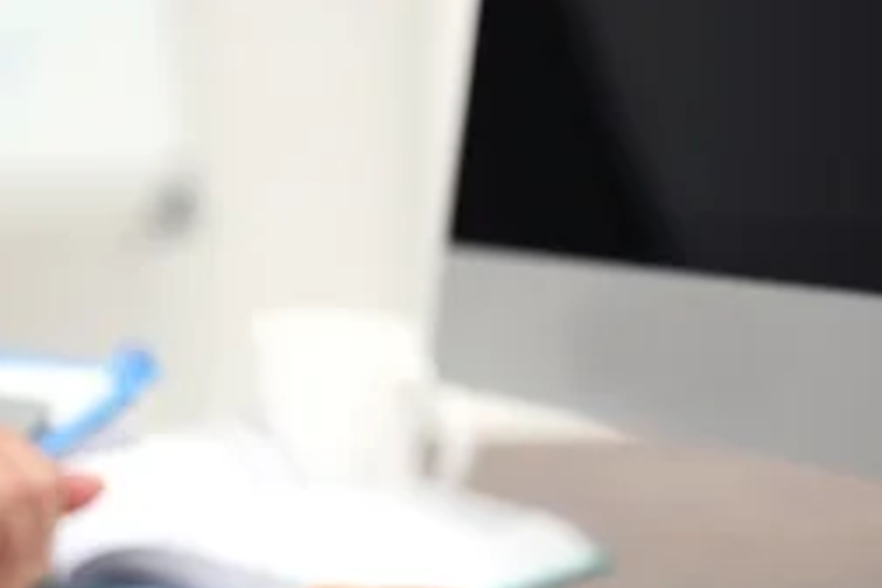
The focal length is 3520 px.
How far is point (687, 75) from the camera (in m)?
1.14
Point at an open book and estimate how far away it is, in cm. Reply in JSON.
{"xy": [288, 533], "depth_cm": 118.0}
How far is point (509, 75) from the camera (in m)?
1.25
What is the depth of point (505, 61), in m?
1.25
